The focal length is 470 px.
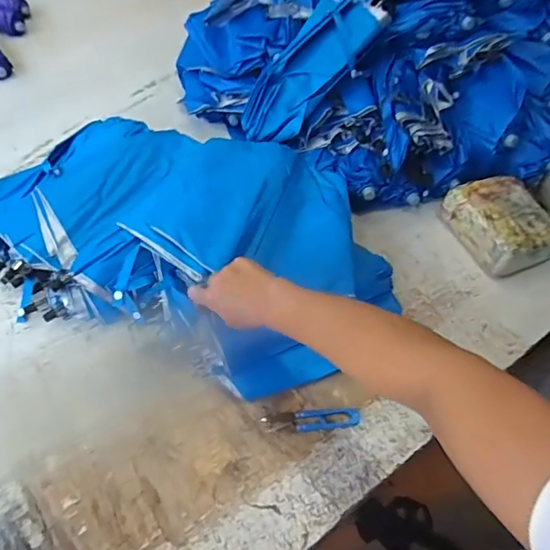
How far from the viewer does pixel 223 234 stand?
669 millimetres

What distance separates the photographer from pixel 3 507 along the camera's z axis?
1.739 ft

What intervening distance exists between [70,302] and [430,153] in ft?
1.970

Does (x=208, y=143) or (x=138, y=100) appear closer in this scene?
(x=208, y=143)

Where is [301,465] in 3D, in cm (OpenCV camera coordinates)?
(3.1, 22.8, 56.3)

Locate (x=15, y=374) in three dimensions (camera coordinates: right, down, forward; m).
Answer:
(-0.353, 0.135, 0.622)

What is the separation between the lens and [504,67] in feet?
2.484

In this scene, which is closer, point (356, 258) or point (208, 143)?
point (356, 258)

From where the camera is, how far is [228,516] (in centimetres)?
53.1

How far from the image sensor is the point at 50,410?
1.958ft

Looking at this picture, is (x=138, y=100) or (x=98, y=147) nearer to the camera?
(x=98, y=147)

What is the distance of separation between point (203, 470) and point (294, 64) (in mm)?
647

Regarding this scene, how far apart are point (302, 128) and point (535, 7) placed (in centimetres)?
48.9

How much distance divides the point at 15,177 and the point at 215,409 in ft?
1.798

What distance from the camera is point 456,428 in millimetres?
313

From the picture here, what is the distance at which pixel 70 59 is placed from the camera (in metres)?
1.055

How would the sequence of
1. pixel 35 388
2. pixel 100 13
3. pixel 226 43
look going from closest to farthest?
1. pixel 35 388
2. pixel 226 43
3. pixel 100 13

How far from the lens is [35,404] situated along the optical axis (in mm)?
600

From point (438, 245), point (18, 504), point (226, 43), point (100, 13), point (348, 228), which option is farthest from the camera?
point (100, 13)

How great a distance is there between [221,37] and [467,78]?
477 millimetres

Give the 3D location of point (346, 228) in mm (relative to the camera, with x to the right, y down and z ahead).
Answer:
(103, -68, 693)

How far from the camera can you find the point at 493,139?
736mm

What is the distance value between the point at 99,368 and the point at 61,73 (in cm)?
74.0
